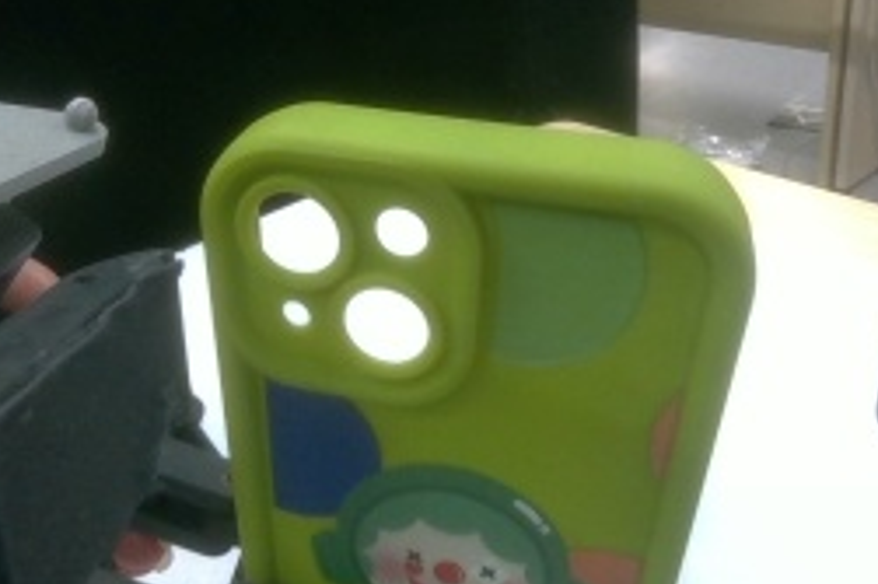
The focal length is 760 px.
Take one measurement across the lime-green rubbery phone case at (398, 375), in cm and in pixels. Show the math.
Real span ≈ 6.5 cm
Opposite edges: (218, 356), (718, 411)
Span in pixels = √((718 - 218)² + (411 - 356)²) = 503 px
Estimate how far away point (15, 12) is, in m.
0.848
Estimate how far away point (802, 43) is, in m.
1.693
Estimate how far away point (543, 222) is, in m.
0.080
